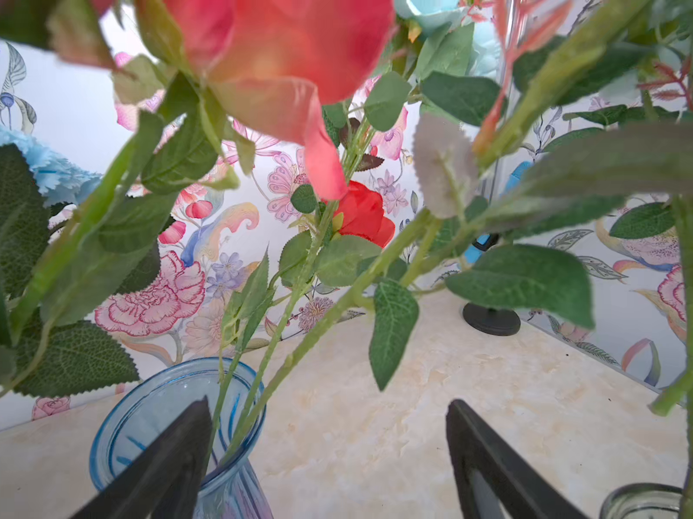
Question: Estimate, in the real 3D scene, the distance from the spot at pixel [657, 302] to the spot at pixel [247, 228].
(A) 72.7 cm (B) 19.1 cm (C) 9.8 cm (D) 37.2 cm
Answer: A

Question: In terms of depth, which comes first from the camera: the spot at pixel [657, 302] or the spot at pixel [54, 141]?
(A) the spot at pixel [657, 302] (B) the spot at pixel [54, 141]
Answer: B

Question: For the spot at pixel [247, 228] and the spot at pixel [78, 82], how much farther from the camera is the first?
(A) 15.9 cm (B) 29.4 cm
Answer: A

Question: Please report the distance between the lens and the spot at pixel [476, 418].
(A) 8.7 cm (B) 14.3 cm
Answer: A

Question: How much distance separates the camera from the spot at pixel [577, 343]?
(A) 123.6 cm (B) 66.6 cm
Answer: B

